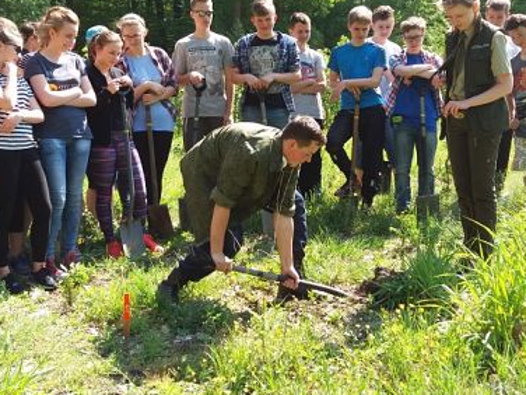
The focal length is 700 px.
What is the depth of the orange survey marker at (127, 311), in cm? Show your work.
Edges: (126, 292), (126, 336)
Actual size across the view ≈ 26.7 cm
Size in the image = 336 - 292 = 44 px
Depth = focal length × actual size / size in the image = 700 × 26.7 / 44 = 424.8 cm
